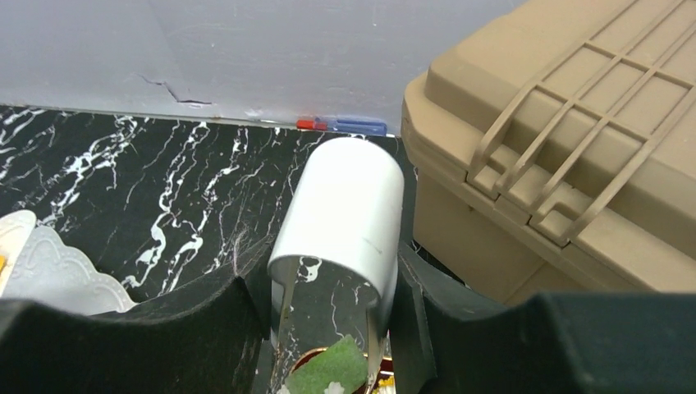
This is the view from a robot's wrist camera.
Which sits further from the lens, point <102, 32> or point <561, 17>? Answer in a sentence.
Point <102, 32> sits farther back.
Range to point <262, 161>? Tell me briefly.
Approximately 0.439 m.
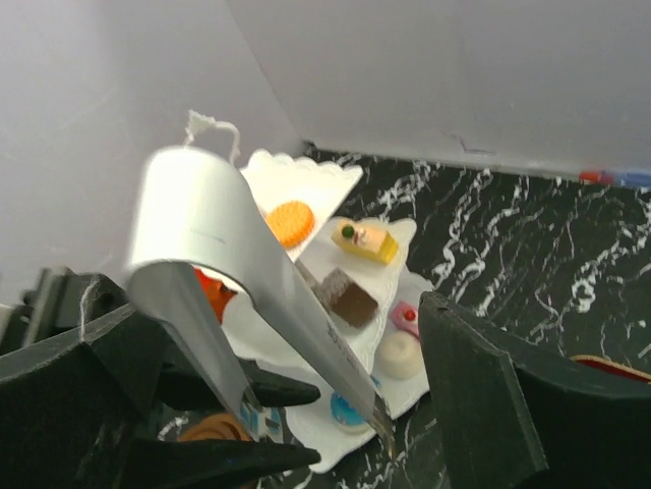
Which sits further from the lens, point <563, 437> or point <136, 463>? Answer in a sentence.
Point <136, 463> sits farther back.
Range to point <27, 279>? Tell me briefly.
Approximately 0.625 m.
